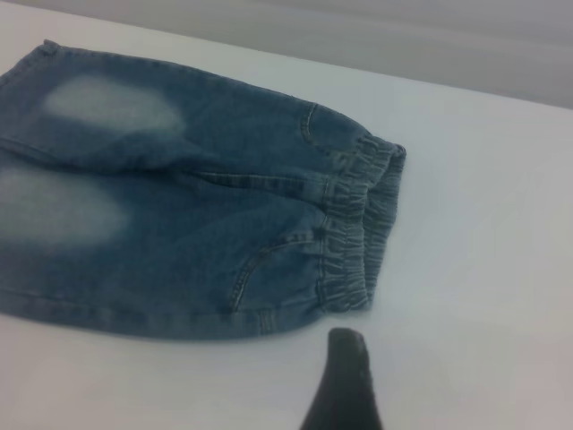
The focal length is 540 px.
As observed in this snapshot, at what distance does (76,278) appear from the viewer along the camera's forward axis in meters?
0.49

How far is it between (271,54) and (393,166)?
0.911 feet

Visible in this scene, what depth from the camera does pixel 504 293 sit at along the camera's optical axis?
1.677ft

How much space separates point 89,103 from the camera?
0.66m

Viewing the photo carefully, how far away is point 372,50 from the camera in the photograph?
0.80 meters

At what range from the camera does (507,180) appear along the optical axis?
61.6 centimetres

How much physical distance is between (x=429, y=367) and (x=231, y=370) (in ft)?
0.54

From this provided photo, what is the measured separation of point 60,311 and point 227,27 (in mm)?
520

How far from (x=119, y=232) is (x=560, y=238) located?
439 millimetres

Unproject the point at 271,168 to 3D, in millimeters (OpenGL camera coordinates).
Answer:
(-11, 54, -570)

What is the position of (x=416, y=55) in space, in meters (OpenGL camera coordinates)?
(0.194, 0.237, -0.793)

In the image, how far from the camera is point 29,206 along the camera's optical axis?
543 millimetres

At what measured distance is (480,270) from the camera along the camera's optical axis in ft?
1.73

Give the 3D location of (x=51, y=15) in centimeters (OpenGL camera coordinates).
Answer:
(-34.5, 30.6, -82.2)

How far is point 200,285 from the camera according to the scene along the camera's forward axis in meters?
0.49

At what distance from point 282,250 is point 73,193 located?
22.3cm

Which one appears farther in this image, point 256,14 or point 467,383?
point 256,14

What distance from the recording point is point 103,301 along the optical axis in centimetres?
47.6

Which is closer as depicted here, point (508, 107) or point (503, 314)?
point (503, 314)

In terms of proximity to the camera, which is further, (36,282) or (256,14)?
(256,14)

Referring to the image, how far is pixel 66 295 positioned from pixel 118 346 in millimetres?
70
